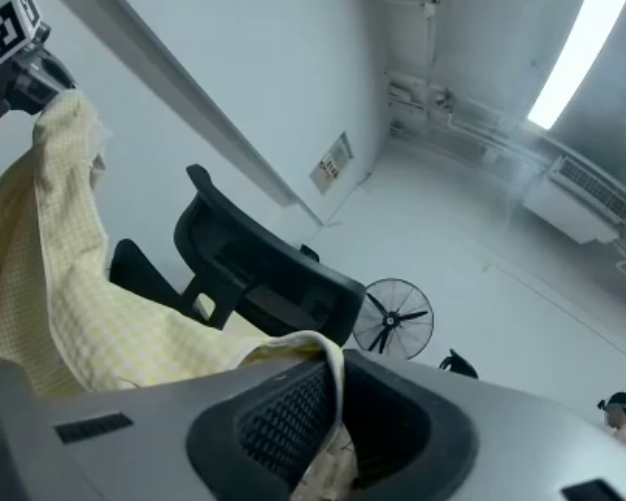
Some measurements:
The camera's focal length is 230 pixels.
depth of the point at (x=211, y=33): 81 centimetres
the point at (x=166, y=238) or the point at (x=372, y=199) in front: The point at (x=166, y=238)
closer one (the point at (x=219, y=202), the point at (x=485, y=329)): The point at (x=219, y=202)
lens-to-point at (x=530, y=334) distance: 182 centimetres
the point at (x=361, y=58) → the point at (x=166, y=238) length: 204 centimetres
